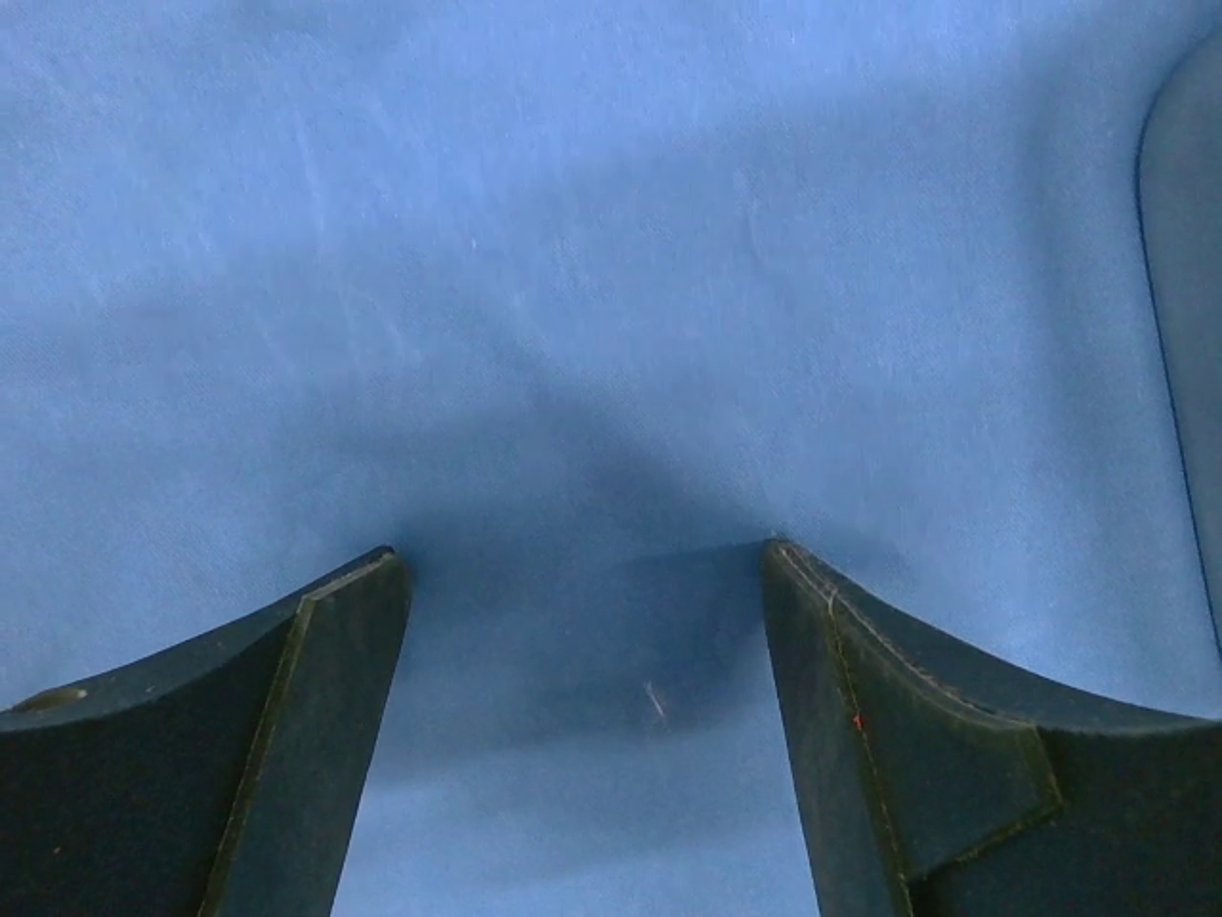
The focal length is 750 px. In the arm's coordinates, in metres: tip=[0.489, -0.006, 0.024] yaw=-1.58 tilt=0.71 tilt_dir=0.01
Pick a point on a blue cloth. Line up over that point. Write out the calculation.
Blue cloth: pixel (566, 300)
Where the gripper would land: (582, 560)
Error right in the image ≈ -0.001 m
Error up in the image ≈ 0.050 m
Image right, in the arm's axes = (cos(yaw), sin(yaw)) = (cos(-1.58), sin(-1.58)) = (-0.009, -1.000)
Image up, in the arm's axes = (-sin(yaw), cos(yaw)) = (1.000, -0.009)
Move = error right × image right + error up × image up = -0.001 × (-0.009, -1.000) + 0.050 × (1.000, -0.009) = (0.050, 0.001) m
New position = tip + move = (0.489, -0.006) + (0.050, 0.001) = (0.539, -0.005) m
Length of the move = √(0.050² + 0.001²) = 0.050 m
Already lined up (within 0.02 m)? 0.050 ≥ 0.02, so no
